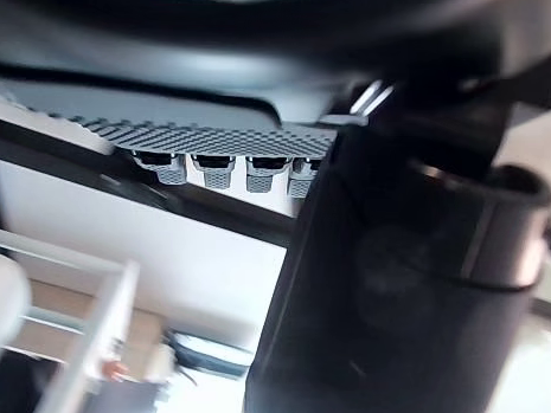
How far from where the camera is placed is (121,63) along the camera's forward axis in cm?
4.7

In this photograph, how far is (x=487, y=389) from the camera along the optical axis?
0.06 meters

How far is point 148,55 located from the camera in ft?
0.15

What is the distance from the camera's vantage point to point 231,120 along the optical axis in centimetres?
6.1

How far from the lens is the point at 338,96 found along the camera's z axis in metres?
0.05

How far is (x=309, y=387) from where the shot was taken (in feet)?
0.19

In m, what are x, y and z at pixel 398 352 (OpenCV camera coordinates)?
(0.019, 0.022, 0.054)

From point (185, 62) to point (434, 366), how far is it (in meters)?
0.06

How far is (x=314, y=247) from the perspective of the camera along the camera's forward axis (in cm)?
5.6

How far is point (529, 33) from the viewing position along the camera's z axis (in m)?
0.05

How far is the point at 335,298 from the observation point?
0.181 feet

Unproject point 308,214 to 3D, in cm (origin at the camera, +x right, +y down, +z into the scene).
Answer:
(0.5, 0.1, 5.8)

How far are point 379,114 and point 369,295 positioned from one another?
0.086 feet

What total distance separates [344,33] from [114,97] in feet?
0.11

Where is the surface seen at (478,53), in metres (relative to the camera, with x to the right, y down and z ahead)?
(0.024, -0.018, 0.046)

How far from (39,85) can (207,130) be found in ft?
0.09

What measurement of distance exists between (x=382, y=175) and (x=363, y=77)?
0.043ft

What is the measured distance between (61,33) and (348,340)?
5.9 centimetres
